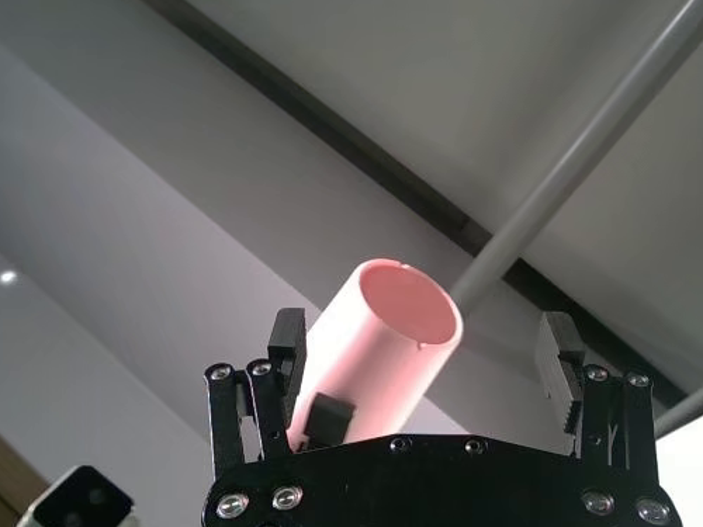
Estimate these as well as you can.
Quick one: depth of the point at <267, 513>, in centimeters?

From where the picture was taken, the point at <267, 513> is about 10.4cm away.

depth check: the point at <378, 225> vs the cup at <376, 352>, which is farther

Between the cup at <376, 352> and the point at <378, 225>, the one that lies farther from the camera is the point at <378, 225>.

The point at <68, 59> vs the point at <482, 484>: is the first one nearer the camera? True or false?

false

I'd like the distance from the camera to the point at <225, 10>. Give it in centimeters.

In this image, the depth of the point at <225, 10> is roughly 114.8cm.

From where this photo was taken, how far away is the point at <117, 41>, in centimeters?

The camera's distance to the point at <117, 41> comes out to 110.1cm.

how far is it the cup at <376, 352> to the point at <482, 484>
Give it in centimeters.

distance from the cup at <376, 352> to the point at <482, 484> is roughly 12.0cm

